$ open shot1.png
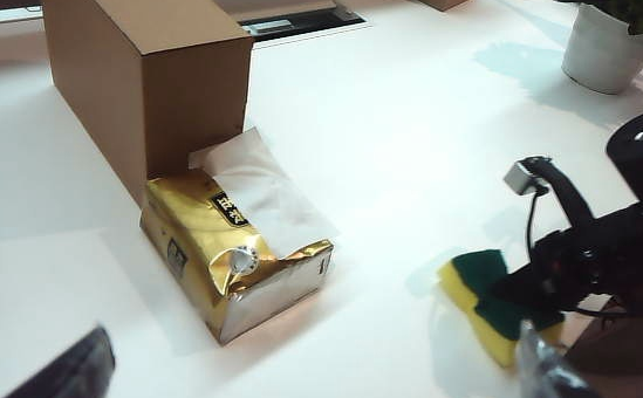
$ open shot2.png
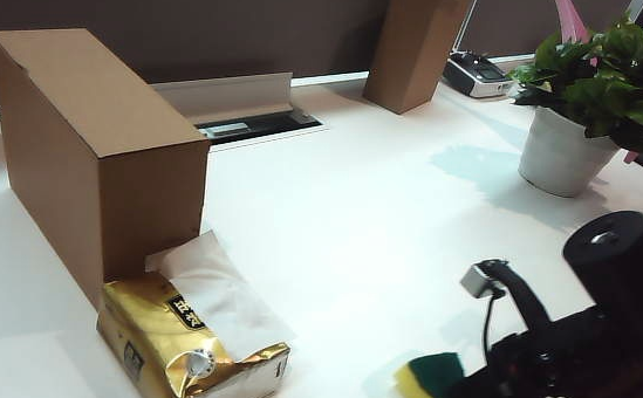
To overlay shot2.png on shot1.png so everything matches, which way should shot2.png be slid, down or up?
up
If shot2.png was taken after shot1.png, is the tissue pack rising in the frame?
no
